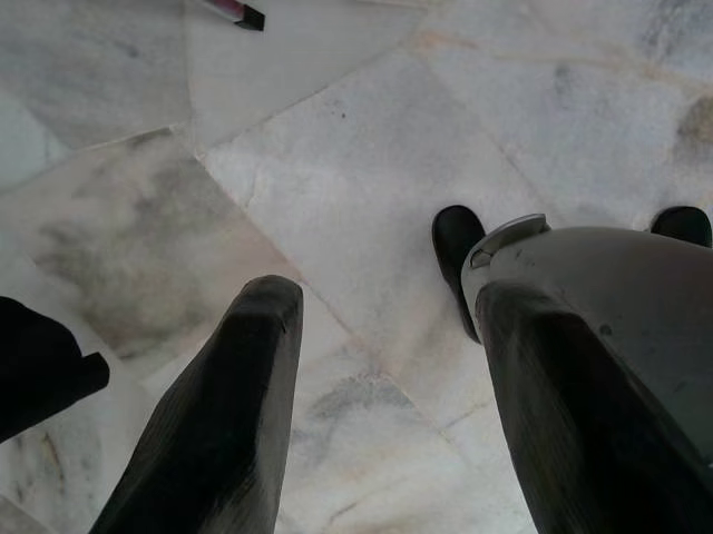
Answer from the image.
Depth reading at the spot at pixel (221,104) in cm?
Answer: 62.7
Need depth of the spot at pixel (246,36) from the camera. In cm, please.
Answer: 61.1
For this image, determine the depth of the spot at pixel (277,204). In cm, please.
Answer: 63.9
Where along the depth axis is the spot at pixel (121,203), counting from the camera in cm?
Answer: 66.3
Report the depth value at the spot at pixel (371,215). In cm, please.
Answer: 62.8
